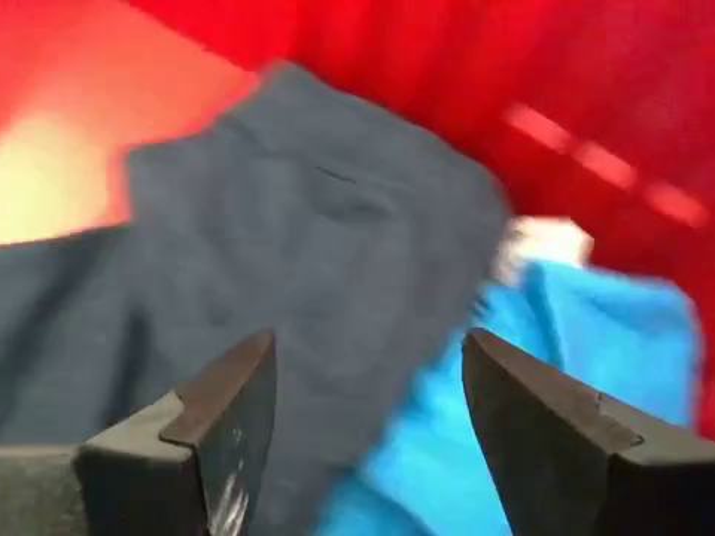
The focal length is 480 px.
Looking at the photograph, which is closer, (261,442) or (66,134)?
(261,442)

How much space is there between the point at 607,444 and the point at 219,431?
0.05 metres

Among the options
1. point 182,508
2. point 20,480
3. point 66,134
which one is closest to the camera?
point 20,480

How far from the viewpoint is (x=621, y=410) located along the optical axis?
70 mm

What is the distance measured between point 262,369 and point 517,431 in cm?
4.5

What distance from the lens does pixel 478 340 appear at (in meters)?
0.10

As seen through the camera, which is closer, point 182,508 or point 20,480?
point 20,480

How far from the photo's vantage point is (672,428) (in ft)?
0.22

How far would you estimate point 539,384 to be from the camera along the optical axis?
0.258 feet

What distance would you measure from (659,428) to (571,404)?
11 mm

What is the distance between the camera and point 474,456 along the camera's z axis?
0.18 metres

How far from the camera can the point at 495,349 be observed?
9.4 cm

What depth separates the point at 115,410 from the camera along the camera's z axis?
0.18 meters

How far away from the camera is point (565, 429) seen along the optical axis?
69 mm

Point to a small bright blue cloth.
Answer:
(589, 350)

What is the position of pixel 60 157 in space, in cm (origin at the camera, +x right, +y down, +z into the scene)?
(-15.4, -5.8, 23.9)

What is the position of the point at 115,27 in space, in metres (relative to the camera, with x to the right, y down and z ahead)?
(-0.141, -0.140, 0.271)
